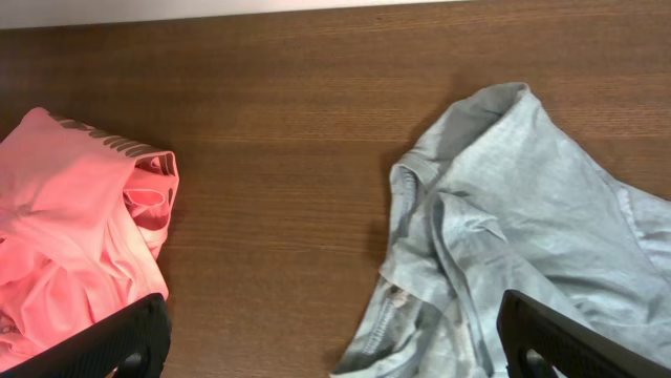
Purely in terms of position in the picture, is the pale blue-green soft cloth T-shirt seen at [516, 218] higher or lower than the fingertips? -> The pale blue-green soft cloth T-shirt seen at [516, 218] is higher in the picture.
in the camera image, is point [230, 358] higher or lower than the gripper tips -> In the camera image, point [230, 358] appears lower than the gripper tips.
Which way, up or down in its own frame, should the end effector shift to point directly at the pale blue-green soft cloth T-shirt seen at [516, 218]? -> Move the gripper down.
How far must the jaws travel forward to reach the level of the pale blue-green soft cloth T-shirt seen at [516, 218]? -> 17.2 cm forward.
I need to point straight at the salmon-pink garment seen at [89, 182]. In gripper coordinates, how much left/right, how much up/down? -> It's 21.0 cm left and 4.9 cm down in the gripper's frame.
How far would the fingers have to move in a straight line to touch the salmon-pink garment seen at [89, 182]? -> Close to 28.7 cm.
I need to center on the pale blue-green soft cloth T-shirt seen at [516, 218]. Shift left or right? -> Right, as far as I can tell.
